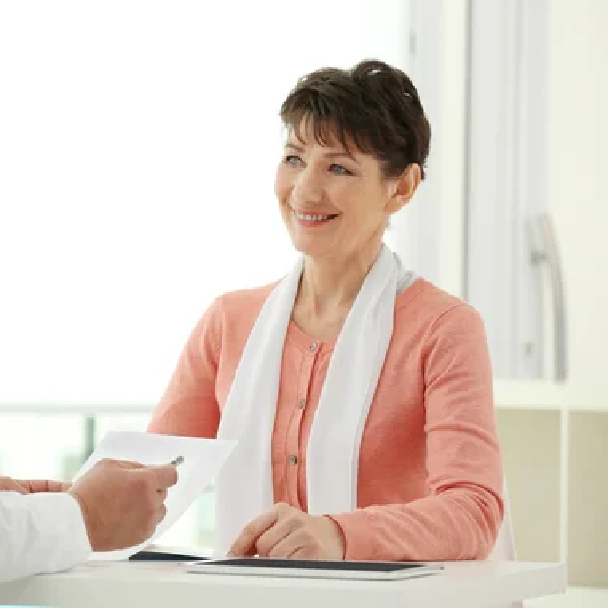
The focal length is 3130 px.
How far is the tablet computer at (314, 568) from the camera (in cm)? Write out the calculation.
Endpoints: (186, 565), (436, 573)
Physical size ≈ 23.5 cm
Size in the image = √((436 - 186)² + (573 - 565)²) = 250 px
Distance = focal length × physical size / size in the image = 3130 × 23.5 / 250 = 294.2 cm
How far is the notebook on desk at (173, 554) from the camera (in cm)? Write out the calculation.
Endpoints: (130, 558), (208, 557)
Physical size ≈ 7.8 cm
Size in the image = √((208 - 130)² + (558 - 557)²) = 78 px
Distance = focal length × physical size / size in the image = 3130 × 7.8 / 78 = 313.0 cm
